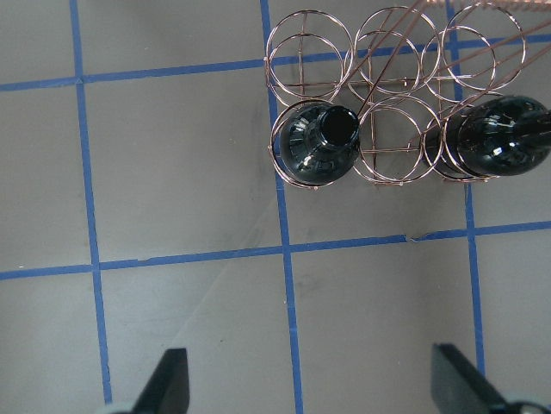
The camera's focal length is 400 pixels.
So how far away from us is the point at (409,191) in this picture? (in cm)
About 50.8 centimeters
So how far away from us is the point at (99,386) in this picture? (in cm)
About 51.0 centimeters
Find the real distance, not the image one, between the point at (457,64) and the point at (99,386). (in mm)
About 617 millimeters
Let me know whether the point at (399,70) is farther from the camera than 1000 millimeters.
No
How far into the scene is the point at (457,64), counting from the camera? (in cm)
About 50.6 centimeters
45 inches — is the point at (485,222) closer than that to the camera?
Yes
